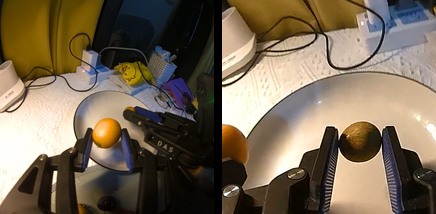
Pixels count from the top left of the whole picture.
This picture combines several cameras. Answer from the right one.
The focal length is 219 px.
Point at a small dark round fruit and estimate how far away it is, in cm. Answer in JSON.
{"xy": [360, 142], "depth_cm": 11.4}
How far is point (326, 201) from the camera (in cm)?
7.3
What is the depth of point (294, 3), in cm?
31.5
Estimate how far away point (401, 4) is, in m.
0.277
